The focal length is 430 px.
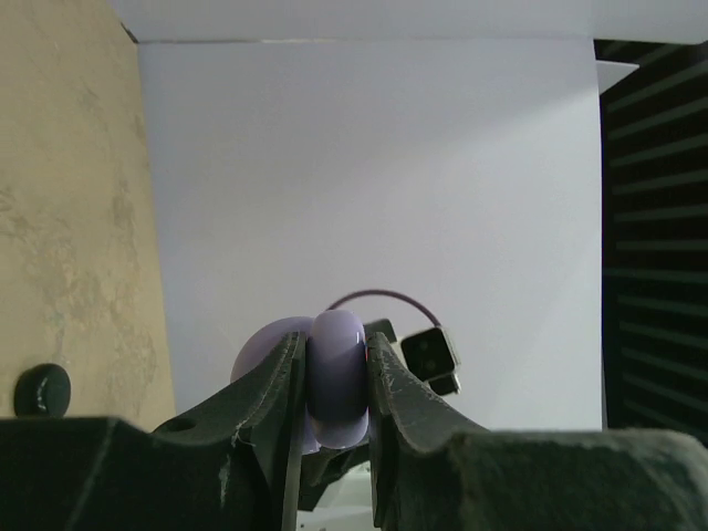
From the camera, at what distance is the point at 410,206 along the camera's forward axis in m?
0.848

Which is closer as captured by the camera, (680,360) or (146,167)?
(146,167)

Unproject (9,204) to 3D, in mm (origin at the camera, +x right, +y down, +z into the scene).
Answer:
(-274, -51, 332)

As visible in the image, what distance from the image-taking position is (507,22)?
0.818 meters

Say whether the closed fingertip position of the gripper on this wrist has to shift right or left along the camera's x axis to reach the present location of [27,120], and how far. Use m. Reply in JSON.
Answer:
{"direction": "left", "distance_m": 0.281}

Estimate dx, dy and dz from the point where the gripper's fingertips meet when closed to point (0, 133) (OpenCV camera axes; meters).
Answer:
(-0.272, -0.131, 0.184)

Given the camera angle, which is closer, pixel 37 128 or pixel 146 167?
pixel 37 128

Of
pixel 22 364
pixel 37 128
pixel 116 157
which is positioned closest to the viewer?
pixel 22 364

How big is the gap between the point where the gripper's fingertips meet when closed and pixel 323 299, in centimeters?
66.6

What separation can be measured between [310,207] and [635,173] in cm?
220.0

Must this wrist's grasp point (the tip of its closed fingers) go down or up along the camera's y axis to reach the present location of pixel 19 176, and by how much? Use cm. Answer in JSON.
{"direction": "up", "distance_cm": 10.1}

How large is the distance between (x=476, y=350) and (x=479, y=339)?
24 millimetres

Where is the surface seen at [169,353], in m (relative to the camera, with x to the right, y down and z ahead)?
(-0.335, 0.148, 0.754)

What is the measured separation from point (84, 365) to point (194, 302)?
339 millimetres

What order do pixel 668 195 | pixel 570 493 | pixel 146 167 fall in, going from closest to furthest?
pixel 570 493 < pixel 146 167 < pixel 668 195

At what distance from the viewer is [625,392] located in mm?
2676

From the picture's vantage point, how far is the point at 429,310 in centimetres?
86.0

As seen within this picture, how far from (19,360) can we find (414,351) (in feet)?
1.027

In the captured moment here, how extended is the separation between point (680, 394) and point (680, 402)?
0.146 ft

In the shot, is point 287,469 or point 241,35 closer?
point 287,469

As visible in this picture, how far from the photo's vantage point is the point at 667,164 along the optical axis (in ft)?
6.864

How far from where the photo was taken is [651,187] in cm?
220.4

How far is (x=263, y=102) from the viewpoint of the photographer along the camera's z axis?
31.18 inches

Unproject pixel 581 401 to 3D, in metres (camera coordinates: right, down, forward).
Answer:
(0.489, 0.290, 0.940)

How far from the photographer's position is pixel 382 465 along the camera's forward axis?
0.080 meters

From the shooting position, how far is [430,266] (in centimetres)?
85.9

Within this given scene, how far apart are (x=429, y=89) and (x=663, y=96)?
1859mm
